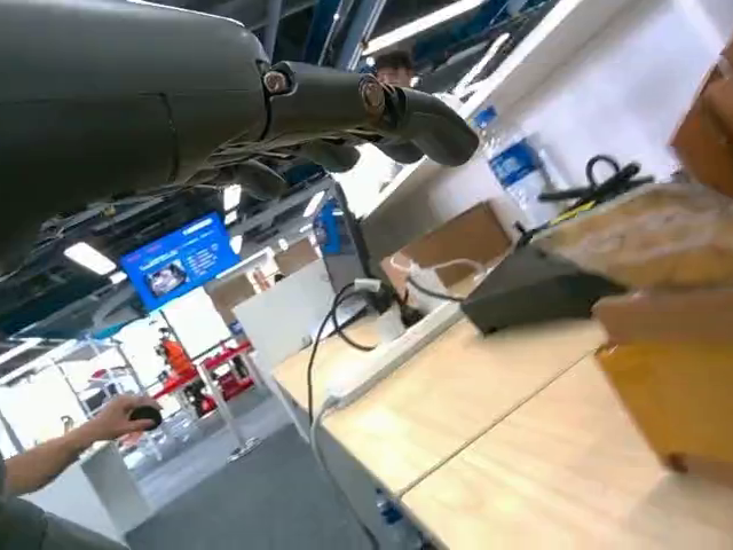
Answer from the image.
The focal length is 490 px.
Query: Using depth, how far is the spot at pixel (302, 328) from the spot at pixel (491, 248), in centimeters? Round it. Number only.
Result: 73
Query: Which is at less depth: the spot at pixel (712, 126) or the spot at pixel (316, 284)?
Result: spot at pixel (712, 126)
Query: Next, the distance between the spot at pixel (215, 241) and the spot at pixel (316, 284). Use centimeters. Round it. Number only.
Result: 471
Query: Any idea how far the spot at pixel (712, 126) is from the spot at pixel (274, 313), in centimeters? Round it. Number only.
Result: 146
Query: Could you estimate how far the spot at pixel (274, 313) is from the camera, in centimeters? Round it. Number only.
Result: 159
